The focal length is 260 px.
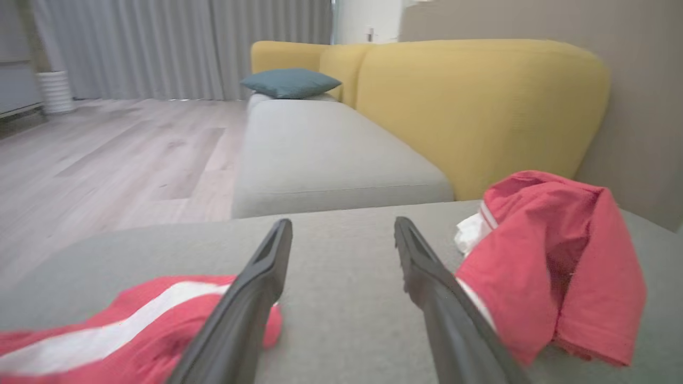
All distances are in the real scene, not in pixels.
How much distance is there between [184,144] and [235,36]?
202.2cm

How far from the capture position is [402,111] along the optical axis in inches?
40.11

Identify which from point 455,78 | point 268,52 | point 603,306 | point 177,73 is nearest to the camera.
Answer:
point 603,306

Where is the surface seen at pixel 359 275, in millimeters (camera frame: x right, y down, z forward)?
(20, 83, 300)

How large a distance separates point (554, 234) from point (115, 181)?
5.441ft

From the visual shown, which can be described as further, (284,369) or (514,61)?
(514,61)

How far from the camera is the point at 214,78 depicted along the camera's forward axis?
315.8 centimetres

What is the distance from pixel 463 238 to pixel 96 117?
124.11 inches

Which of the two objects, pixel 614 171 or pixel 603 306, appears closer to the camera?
pixel 603 306

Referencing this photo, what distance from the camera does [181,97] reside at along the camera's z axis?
124.52 inches

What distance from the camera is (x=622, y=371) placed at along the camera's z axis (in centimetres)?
21.7

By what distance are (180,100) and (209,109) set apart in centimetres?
71.5

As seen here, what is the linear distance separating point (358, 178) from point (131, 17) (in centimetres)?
364.5

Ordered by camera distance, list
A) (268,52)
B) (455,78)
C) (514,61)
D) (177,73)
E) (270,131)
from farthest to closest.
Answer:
(177,73) → (268,52) → (270,131) → (455,78) → (514,61)

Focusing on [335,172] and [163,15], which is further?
[163,15]

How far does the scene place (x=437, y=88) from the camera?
0.805 metres

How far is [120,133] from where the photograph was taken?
6.199 ft

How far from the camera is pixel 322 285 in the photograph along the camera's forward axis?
28.5cm

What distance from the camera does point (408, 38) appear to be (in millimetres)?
1531

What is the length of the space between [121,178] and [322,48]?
2.092 meters

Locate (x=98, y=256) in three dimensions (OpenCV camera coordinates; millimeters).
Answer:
(-311, 68, 322)

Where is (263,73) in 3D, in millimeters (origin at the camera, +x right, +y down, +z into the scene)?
(-505, -843, 1676)

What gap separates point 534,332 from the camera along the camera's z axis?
0.194 meters
